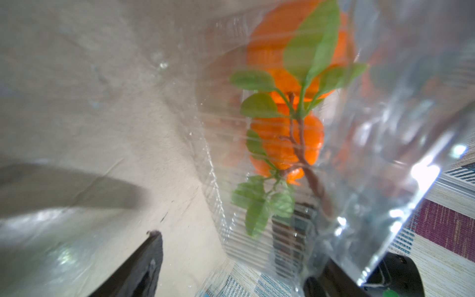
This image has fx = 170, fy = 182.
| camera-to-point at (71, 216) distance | 3 in |
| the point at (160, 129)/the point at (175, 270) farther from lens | the point at (175, 270) |
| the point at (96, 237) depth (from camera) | 3 in |
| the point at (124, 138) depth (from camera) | 3 in |
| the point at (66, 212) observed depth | 3 in |
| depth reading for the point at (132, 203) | 4 in |
